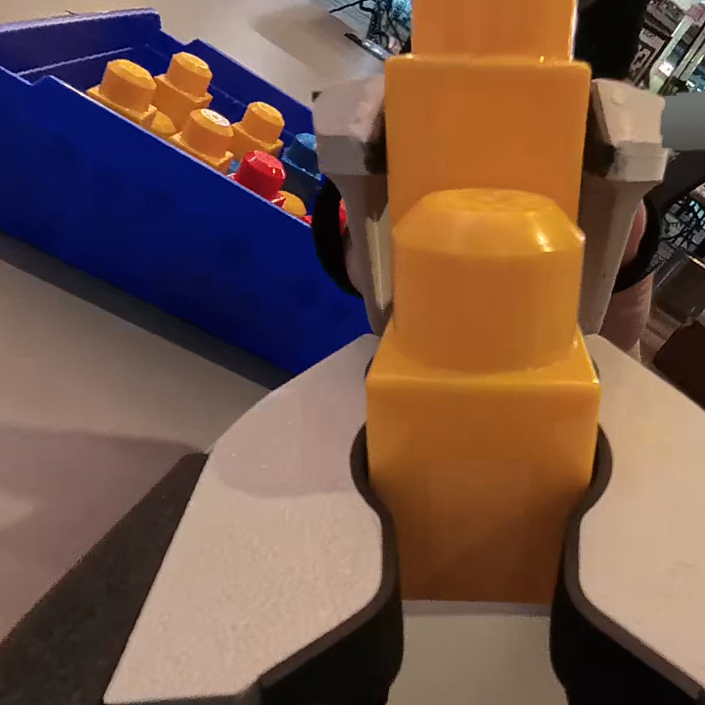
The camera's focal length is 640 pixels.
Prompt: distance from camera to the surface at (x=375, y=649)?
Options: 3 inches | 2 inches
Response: 3 inches

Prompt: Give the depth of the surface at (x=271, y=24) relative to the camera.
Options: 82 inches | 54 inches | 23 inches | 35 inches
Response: 54 inches

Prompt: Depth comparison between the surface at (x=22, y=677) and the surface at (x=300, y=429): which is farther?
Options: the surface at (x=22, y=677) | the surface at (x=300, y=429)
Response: the surface at (x=300, y=429)

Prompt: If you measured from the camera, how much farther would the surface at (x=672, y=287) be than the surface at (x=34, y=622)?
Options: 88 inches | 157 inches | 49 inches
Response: 157 inches

